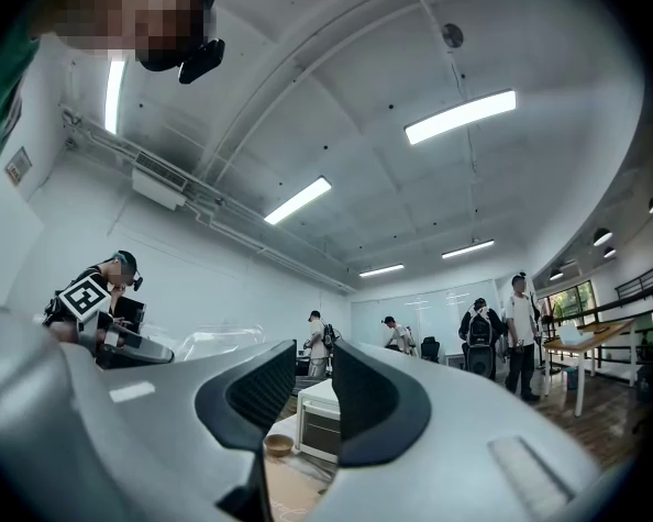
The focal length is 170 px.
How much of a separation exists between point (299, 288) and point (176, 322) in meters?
2.839

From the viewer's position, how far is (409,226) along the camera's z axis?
3.870 m

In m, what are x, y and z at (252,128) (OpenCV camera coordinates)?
(-0.886, -1.642, 1.595)

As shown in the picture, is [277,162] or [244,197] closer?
[277,162]

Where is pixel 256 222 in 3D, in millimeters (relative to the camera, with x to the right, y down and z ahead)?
(-1492, -830, 3335)

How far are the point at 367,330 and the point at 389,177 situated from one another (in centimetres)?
412.1

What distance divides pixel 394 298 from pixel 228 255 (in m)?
4.476

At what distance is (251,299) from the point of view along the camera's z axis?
10.334ft

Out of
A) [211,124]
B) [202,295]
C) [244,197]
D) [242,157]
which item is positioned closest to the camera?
[211,124]

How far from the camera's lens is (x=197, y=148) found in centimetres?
180.0

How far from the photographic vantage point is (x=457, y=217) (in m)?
3.410

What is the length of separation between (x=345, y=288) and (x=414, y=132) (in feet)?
14.821

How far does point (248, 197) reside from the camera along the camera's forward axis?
9.860 ft

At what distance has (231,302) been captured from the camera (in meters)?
2.816

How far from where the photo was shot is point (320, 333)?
277.3cm

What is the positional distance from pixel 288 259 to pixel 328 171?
1.912 meters

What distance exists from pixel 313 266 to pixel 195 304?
10.015 feet

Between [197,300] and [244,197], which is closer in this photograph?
[197,300]

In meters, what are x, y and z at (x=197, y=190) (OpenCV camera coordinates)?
(-2.145, -1.186, 2.198)

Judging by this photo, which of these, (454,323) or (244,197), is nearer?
(244,197)

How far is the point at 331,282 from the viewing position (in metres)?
4.690

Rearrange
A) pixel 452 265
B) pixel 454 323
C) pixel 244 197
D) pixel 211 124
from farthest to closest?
pixel 452 265 → pixel 454 323 → pixel 244 197 → pixel 211 124

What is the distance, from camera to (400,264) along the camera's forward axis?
395.7 centimetres
